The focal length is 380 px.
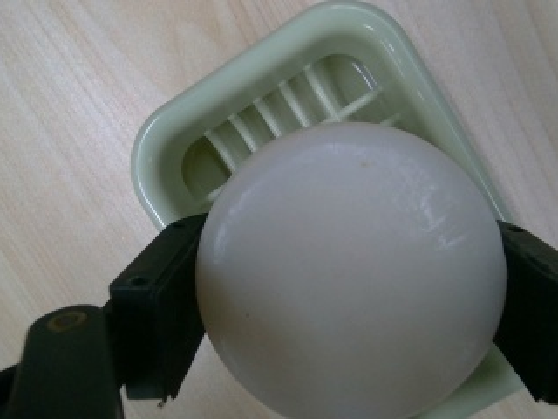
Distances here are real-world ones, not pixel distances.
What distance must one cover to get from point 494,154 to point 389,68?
5.9 centimetres

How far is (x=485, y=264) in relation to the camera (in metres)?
0.07

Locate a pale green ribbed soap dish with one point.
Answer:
[196, 149]

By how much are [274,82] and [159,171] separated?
0.04 m

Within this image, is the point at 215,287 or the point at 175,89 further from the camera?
the point at 175,89

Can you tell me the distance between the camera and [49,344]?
6.0 centimetres

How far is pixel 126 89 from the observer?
0.14 m

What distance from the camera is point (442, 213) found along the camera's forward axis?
0.07 meters

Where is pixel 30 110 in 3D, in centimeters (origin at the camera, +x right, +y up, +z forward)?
(-8.9, 3.5, 14.1)

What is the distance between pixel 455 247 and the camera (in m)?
0.07

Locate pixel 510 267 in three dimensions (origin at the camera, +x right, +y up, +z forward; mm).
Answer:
(50, -13, 78)

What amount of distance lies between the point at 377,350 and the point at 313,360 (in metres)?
0.01

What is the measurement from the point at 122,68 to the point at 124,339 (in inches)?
4.02

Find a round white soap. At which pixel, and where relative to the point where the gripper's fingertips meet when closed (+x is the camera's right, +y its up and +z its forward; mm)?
(344, 227), offset (-4, 3, -42)

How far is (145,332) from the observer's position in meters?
0.07

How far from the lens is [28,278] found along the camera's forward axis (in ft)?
0.49

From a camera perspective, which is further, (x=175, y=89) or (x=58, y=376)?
(x=175, y=89)

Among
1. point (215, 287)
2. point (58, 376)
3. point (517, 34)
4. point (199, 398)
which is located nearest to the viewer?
point (58, 376)

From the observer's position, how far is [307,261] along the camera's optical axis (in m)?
0.07
